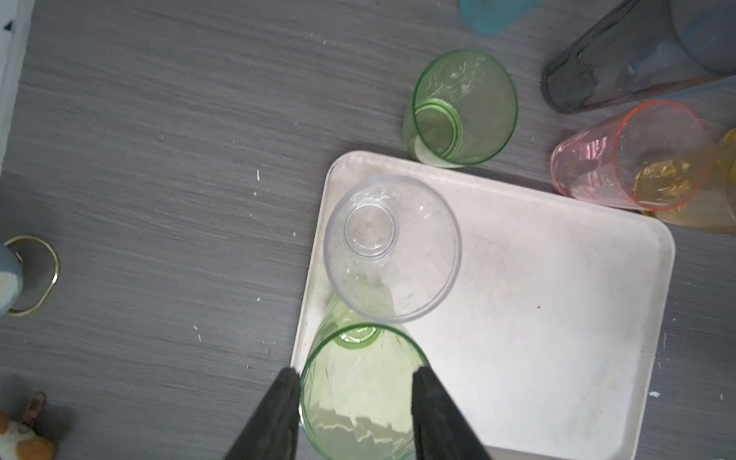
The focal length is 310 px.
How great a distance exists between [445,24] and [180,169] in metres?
0.306

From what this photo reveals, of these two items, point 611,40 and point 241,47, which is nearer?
point 611,40

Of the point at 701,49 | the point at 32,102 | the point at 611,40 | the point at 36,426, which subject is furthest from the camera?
the point at 36,426

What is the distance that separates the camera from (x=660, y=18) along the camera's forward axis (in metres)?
0.206

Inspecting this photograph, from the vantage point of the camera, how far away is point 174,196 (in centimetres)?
29.9

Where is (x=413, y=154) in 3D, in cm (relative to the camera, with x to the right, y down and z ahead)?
(4.3, -6.9, 30.0)

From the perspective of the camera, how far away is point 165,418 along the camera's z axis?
0.314 m

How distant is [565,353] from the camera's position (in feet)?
1.156

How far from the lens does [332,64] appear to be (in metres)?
0.307

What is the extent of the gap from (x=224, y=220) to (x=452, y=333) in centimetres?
25.7

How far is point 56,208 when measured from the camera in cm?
28.7

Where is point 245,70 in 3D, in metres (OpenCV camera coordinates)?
(-0.124, -0.151, 0.298)

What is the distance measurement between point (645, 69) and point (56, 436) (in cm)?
59.8

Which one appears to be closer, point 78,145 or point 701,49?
point 701,49

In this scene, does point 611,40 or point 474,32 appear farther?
point 474,32

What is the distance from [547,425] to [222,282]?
1.225ft

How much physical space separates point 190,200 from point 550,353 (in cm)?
40.5

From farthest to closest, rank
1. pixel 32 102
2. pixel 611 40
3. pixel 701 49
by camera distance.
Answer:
1. pixel 32 102
2. pixel 611 40
3. pixel 701 49

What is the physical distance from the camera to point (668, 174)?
10.88 inches

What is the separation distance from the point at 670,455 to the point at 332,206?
0.460 meters

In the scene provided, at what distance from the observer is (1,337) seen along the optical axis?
29.0cm

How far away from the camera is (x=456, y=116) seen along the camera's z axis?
0.319 meters

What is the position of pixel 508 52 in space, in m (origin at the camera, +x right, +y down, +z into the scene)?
(0.147, -0.177, 0.327)
